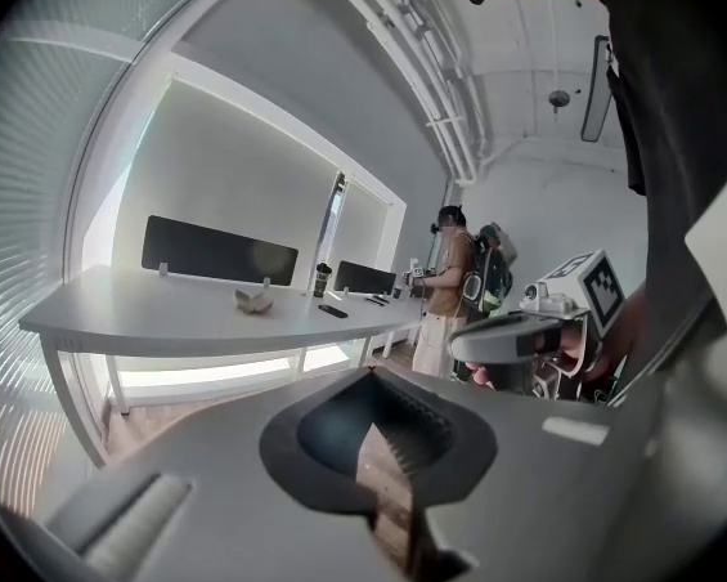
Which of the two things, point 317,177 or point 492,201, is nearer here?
point 317,177

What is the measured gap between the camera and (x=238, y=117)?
0.80m

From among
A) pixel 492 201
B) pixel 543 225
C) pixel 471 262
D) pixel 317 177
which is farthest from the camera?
pixel 492 201

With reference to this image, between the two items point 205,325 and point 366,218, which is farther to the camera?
point 366,218

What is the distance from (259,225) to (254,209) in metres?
0.11

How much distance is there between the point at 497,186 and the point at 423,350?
345.1cm

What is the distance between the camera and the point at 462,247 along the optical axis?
3.876 feet

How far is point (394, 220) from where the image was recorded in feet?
7.03

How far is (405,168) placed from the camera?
2.02 m

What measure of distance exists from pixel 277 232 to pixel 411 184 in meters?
1.76

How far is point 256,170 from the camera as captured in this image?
1011 mm

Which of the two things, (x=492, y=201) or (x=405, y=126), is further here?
(x=492, y=201)

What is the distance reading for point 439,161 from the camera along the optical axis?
103.48 inches

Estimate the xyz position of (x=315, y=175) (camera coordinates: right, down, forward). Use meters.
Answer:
(-0.380, -0.884, 1.339)

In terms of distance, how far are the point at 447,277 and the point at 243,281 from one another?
1233mm

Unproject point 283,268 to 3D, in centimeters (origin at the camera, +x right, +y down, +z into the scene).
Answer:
(-48.7, -13.3, 114.0)

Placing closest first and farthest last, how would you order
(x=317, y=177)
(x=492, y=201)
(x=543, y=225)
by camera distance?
(x=317, y=177)
(x=543, y=225)
(x=492, y=201)

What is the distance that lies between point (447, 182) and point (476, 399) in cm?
382.7

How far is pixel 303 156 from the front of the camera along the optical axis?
120.4 centimetres

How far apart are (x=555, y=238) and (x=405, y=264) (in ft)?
8.66

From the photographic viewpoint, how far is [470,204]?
3098 millimetres

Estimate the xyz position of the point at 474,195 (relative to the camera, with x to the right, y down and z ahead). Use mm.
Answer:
(2076, -1794, 3064)

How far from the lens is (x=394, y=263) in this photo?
216.7cm
